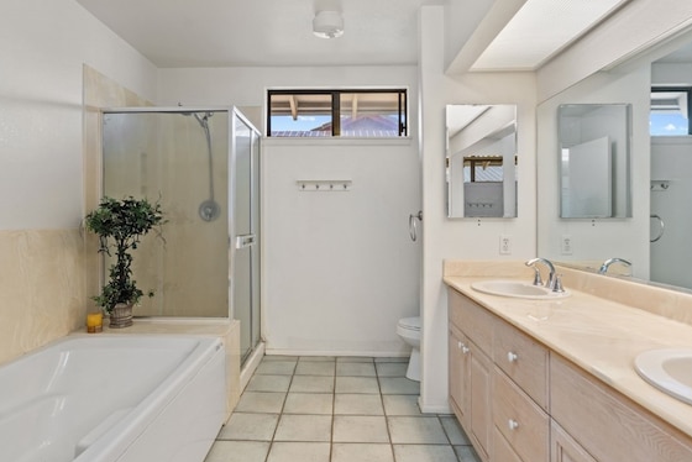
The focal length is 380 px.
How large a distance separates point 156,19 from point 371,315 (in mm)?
2741

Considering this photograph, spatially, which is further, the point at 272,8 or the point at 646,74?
the point at 272,8

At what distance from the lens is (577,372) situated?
1042mm

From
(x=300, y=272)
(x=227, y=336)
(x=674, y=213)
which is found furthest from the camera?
(x=300, y=272)

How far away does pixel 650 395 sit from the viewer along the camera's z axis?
80 cm

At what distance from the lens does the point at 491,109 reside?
2.33 metres

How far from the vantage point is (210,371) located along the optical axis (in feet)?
6.31

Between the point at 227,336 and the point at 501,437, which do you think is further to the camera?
the point at 227,336

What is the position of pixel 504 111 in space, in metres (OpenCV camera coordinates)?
(0.96, -0.72, 2.33)

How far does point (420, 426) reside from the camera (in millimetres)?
2218

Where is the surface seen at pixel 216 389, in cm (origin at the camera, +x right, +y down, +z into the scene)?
(-68, 84, 201)

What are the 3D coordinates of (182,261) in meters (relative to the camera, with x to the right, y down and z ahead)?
(-1.14, 0.21, 2.63)

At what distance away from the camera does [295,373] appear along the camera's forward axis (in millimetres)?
2946

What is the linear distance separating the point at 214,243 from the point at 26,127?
1.19 meters

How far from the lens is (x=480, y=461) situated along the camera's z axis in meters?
1.93

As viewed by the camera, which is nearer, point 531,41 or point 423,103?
point 531,41

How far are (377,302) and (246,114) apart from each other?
6.56ft

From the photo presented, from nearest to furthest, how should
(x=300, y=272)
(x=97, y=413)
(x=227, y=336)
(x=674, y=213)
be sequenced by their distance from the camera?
(x=674, y=213) → (x=97, y=413) → (x=227, y=336) → (x=300, y=272)

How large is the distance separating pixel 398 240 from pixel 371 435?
1.62 meters

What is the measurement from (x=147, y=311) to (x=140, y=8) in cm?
195

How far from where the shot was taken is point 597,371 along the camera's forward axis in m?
0.93

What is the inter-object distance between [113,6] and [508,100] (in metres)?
2.50

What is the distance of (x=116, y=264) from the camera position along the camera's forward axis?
94.4 inches
